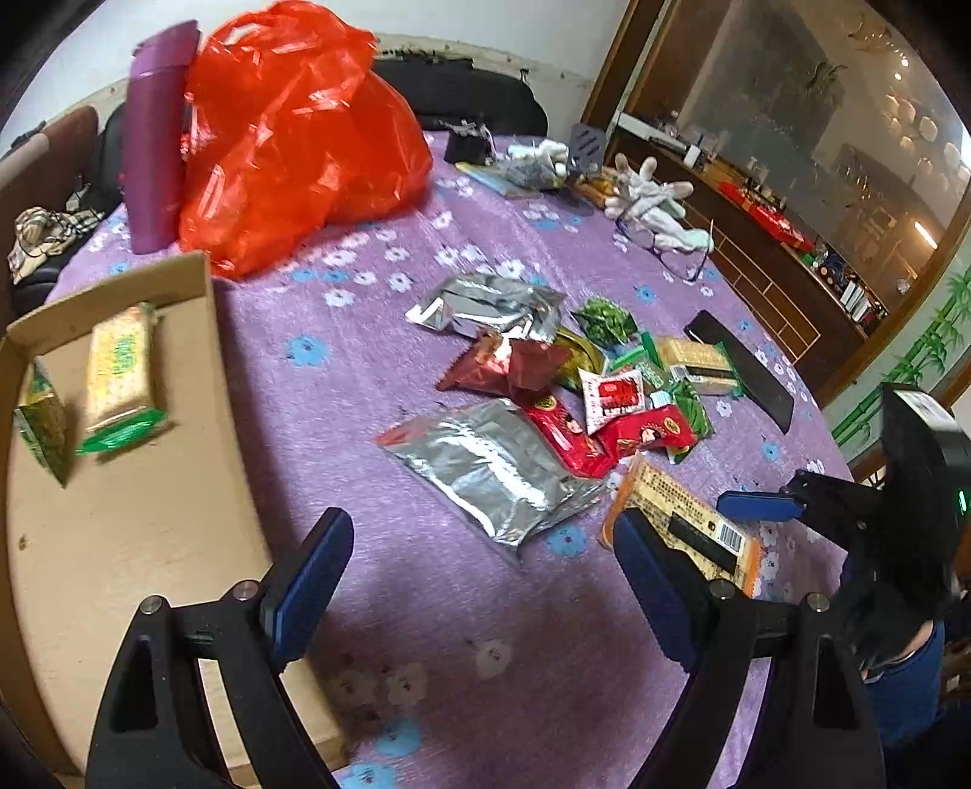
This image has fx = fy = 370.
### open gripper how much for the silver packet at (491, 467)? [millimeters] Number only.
80

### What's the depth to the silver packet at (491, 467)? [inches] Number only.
6.9

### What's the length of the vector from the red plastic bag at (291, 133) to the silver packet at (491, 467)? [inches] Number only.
10.6

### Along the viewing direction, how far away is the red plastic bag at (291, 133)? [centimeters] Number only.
18.8

